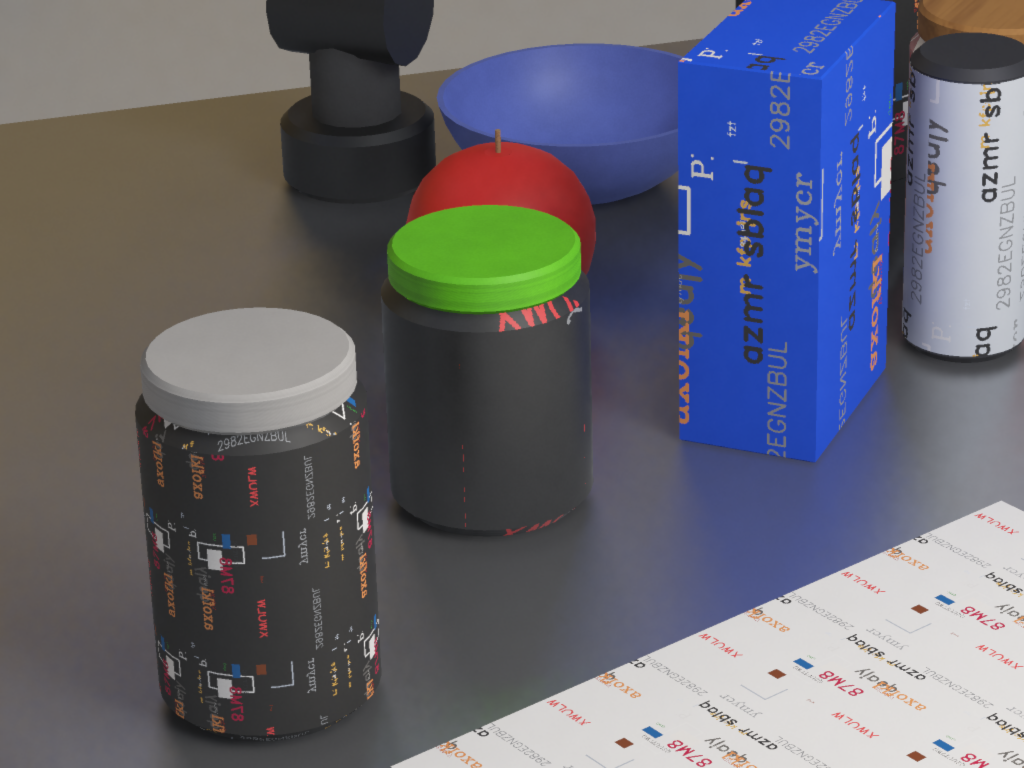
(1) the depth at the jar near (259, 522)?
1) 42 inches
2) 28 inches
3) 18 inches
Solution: 1
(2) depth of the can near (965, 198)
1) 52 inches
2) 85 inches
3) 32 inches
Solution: 1
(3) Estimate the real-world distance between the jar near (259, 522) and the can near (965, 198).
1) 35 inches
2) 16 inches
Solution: 2
